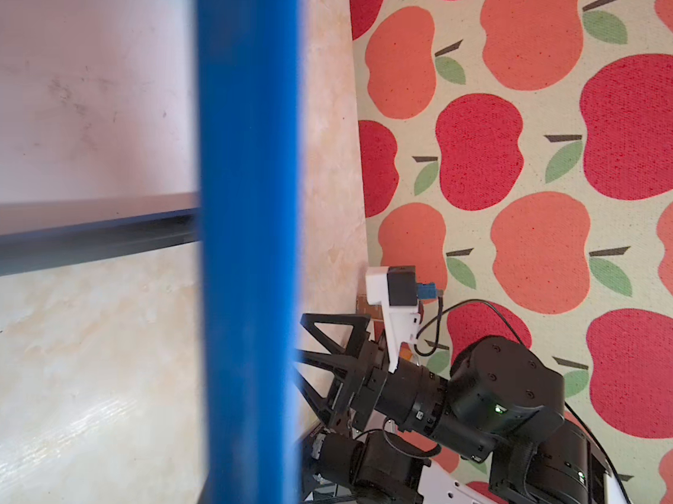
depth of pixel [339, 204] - 70 cm
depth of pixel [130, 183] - 31 cm
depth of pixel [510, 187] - 75 cm
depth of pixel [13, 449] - 24 cm
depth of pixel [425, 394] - 40 cm
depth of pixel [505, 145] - 74 cm
